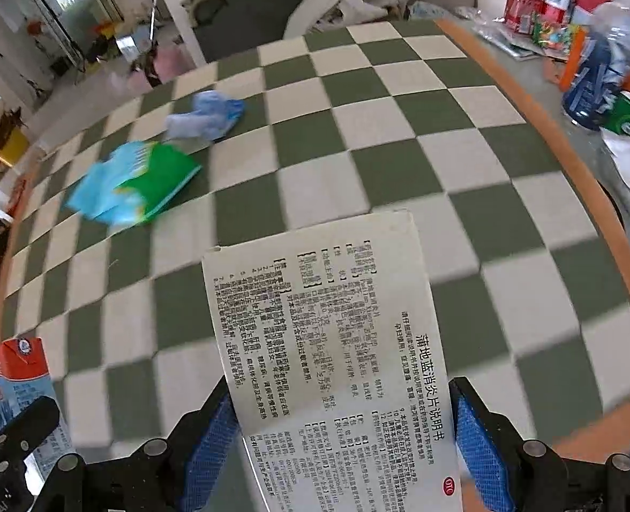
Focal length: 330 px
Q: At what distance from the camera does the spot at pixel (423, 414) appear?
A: approx. 10.4 centimeters
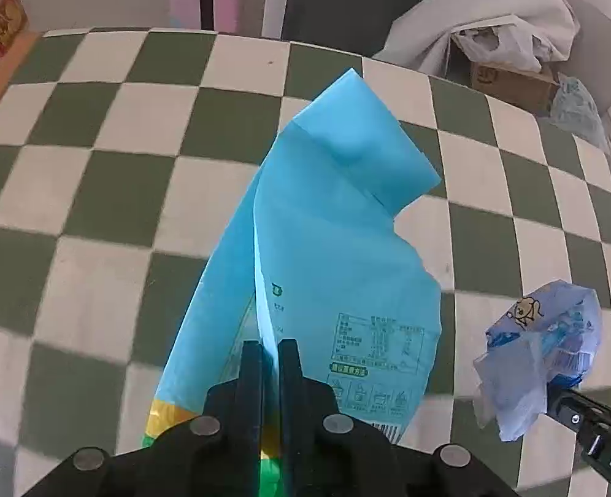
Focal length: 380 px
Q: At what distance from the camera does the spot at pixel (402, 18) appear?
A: approx. 86.1 centimeters
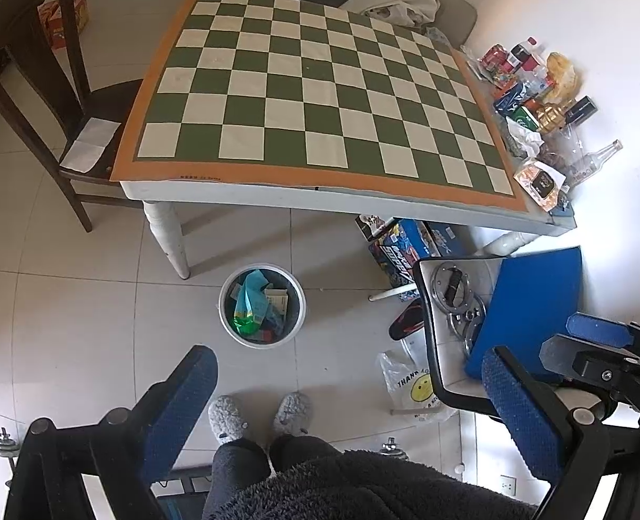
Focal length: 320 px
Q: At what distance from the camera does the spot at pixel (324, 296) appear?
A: approx. 126.2 centimeters
